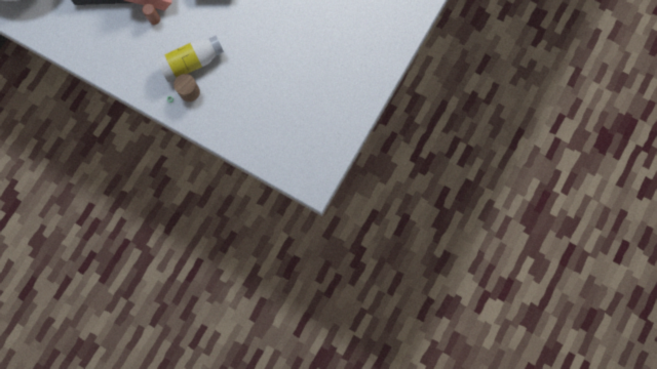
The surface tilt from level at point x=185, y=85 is 0 deg.
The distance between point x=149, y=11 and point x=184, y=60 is 10.6 cm.
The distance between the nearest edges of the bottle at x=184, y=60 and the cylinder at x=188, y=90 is 0.6 cm.
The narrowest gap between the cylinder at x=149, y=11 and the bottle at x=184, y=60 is 6.8 cm.
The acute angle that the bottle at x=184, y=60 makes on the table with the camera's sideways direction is 26 deg.
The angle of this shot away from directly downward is 12 deg.
